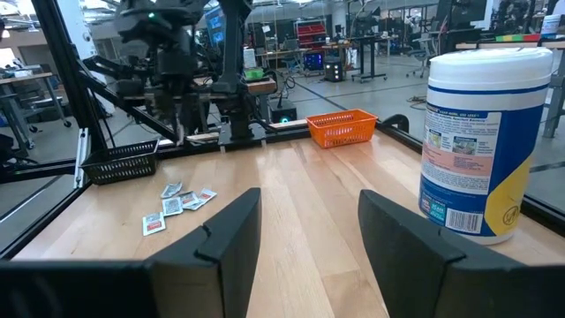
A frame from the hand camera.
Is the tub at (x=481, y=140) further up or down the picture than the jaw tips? up
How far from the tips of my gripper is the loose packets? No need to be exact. approximately 44 cm
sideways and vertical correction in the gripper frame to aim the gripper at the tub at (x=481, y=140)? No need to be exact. 19 cm to the right, 3 cm down
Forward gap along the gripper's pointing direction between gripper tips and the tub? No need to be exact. approximately 18 cm
